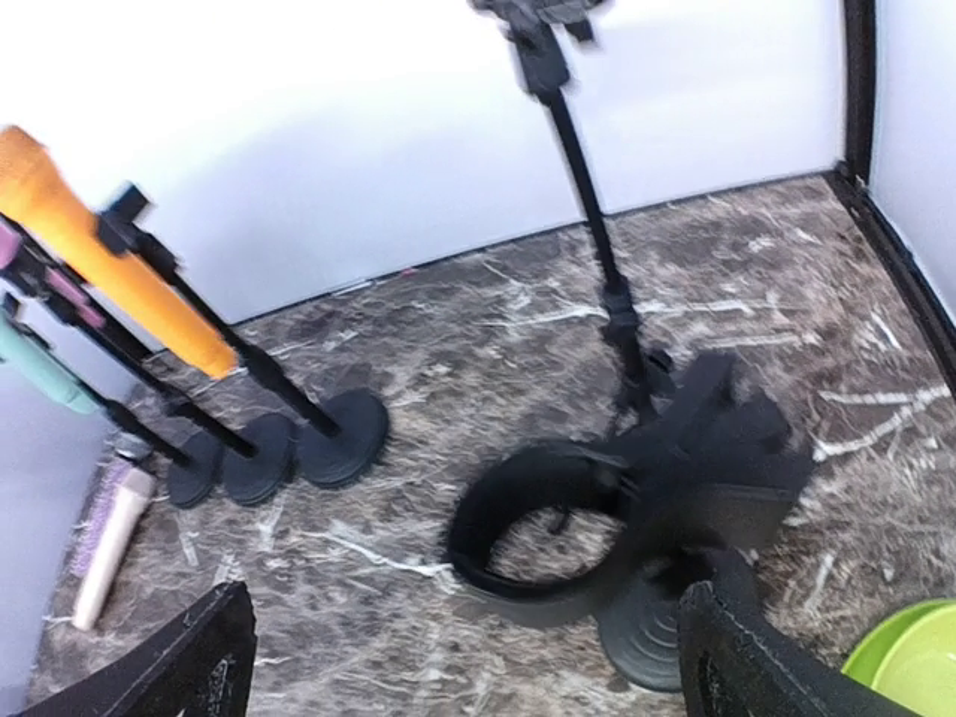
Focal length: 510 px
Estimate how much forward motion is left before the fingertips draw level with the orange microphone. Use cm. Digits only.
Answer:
16.6
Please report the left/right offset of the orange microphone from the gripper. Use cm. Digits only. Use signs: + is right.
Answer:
-24.2
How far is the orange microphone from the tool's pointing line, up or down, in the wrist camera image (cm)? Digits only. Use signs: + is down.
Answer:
-7.8
